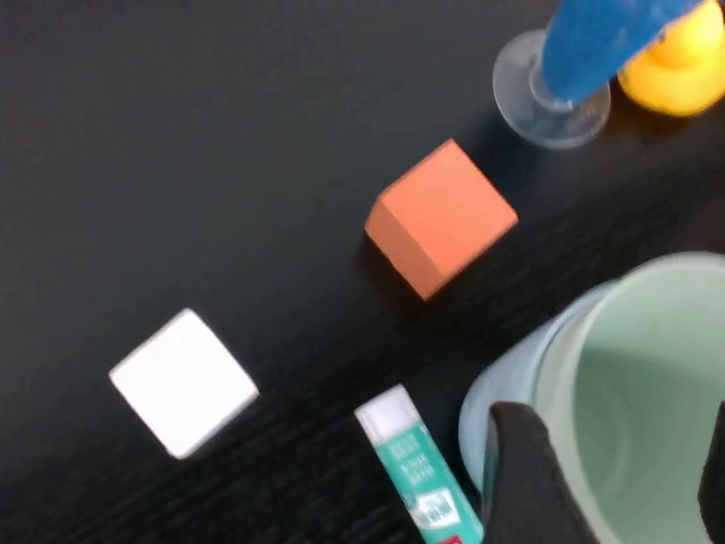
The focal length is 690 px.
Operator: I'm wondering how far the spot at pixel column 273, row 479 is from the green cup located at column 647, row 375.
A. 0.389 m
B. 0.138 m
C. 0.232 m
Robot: B. 0.138 m
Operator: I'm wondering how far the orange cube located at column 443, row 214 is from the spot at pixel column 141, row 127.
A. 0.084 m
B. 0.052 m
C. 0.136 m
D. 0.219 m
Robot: C. 0.136 m
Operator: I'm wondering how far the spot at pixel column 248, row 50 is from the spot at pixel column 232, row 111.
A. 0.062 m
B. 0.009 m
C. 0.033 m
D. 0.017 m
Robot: C. 0.033 m
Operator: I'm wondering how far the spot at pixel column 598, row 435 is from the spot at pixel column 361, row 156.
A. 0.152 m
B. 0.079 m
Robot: A. 0.152 m
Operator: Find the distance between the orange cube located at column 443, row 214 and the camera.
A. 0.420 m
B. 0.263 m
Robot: B. 0.263 m
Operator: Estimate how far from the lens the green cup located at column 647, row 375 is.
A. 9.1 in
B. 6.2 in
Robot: A. 9.1 in
